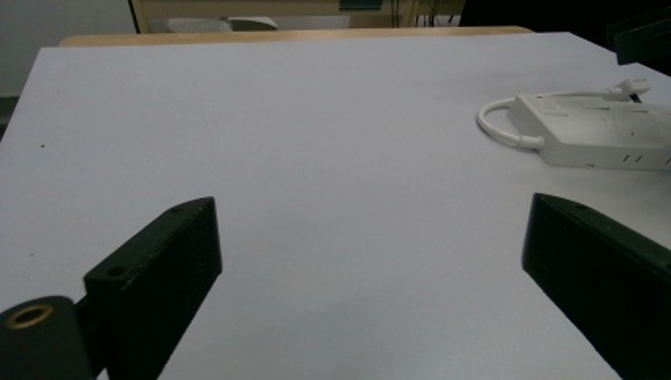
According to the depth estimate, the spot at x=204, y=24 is 172.4 centimeters from the camera.
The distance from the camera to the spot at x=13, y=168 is 22.9 centimeters.
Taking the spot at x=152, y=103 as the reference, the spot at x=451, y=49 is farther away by 18.5 centimeters.
